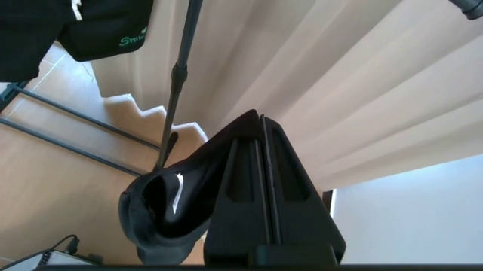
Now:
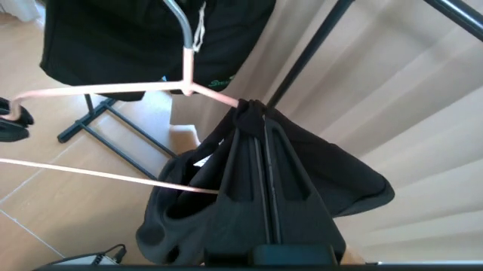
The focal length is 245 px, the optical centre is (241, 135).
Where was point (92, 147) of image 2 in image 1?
[13, 140]
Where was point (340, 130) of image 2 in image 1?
[276, 74]
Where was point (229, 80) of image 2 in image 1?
[142, 35]
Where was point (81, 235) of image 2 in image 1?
[26, 235]
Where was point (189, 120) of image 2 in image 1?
[121, 88]
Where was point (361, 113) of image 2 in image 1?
[291, 52]
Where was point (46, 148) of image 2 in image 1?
out of view
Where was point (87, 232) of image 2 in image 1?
[33, 231]
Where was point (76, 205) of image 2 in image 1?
[11, 205]
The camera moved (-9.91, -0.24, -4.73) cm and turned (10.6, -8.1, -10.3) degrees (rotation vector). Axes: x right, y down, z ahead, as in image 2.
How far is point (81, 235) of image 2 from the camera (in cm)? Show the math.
Same point in image 1: (26, 235)
Lens distortion: small
Corrected for the turn = (26, 235) rotated by (-10.6, 8.1, 10.3) degrees = (50, 240)
Shift in x = 50 - 81 = -31 px
Pixels from centre = 50 - 241 = -191 px
Depth = (focal length × move right - pixels from centre × move ahead) / shift = (245 × (-9.91) - (-191) × (-4.73)) / (-31) = (-2427.95 - 903.43) / (-31) = -3331.38 / (-31) = 107.5 cm
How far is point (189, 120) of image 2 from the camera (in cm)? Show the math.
Same point in image 1: (121, 88)
Lens distortion: small
Corrected for the turn = (121, 88) rotated by (-10.6, 8.1, 10.3) degrees = (169, 119)
Shift in x = 169 - 189 = -20 px
Pixels from centre = 169 - 241 = -72 px
Depth = (focal length × move right - pixels from centre × move ahead) / shift = (245 × (-9.91) - (-72) × (-4.73)) / (-20) = (-2427.95 - 340.56) / (-20) = -2768.51 / (-20) = 138.4 cm
